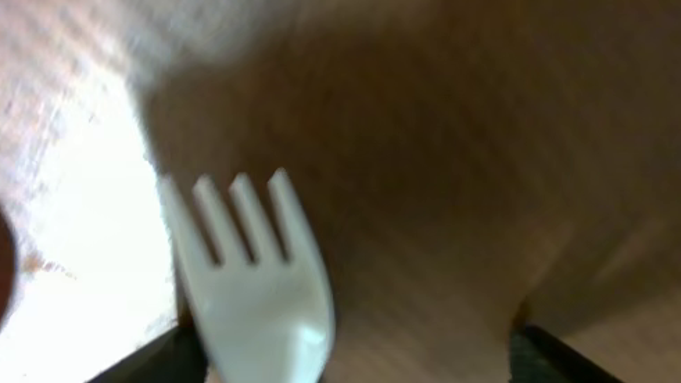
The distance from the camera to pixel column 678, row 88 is 69 millimetres.
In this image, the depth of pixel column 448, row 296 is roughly 89 millimetres.
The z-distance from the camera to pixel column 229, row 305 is 87 millimetres.
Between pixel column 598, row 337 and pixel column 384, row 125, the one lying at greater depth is pixel column 598, row 337.
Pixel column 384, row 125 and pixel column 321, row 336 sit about 45 millimetres from each other.
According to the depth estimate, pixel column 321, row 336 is 91 millimetres from the camera.
